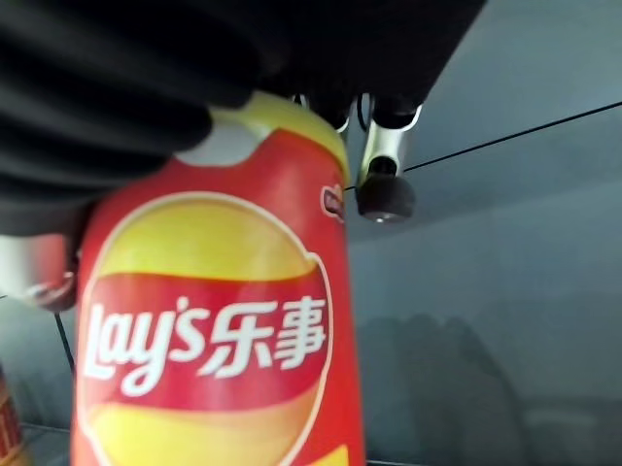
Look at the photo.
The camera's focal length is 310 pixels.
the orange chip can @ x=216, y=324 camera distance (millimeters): 56
